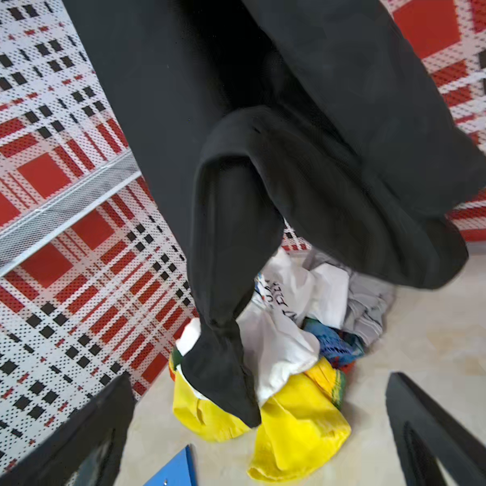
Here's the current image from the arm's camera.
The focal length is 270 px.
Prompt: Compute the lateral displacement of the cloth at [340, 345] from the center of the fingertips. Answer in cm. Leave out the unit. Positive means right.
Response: 11.3

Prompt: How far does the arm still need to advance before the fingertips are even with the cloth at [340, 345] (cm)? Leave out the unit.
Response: 21.4

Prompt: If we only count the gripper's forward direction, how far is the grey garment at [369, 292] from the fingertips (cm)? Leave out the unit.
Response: 29.5

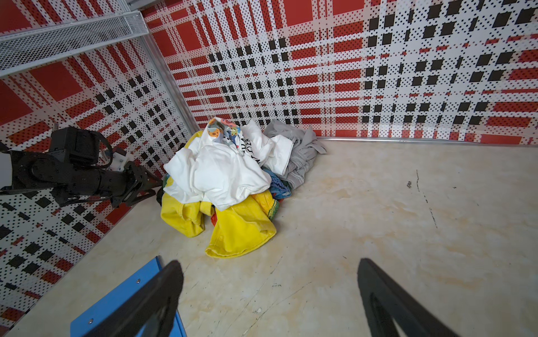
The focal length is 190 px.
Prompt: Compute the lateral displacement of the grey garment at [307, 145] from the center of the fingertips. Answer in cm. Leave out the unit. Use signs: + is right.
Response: 10.0

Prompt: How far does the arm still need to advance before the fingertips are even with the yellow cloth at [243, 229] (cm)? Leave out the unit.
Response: 23.8

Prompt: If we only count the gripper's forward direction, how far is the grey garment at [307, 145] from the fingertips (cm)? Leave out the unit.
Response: 40.8

